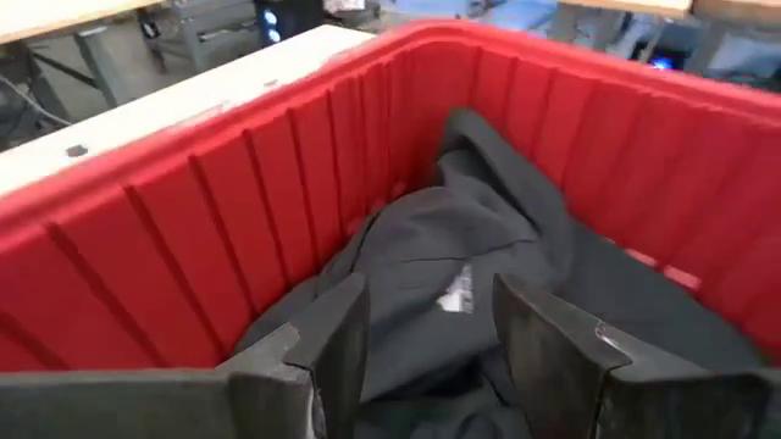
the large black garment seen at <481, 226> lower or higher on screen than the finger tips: higher
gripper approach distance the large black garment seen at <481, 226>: 16.3 cm
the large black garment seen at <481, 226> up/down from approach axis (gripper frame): 4.0 cm down
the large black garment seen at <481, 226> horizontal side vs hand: right
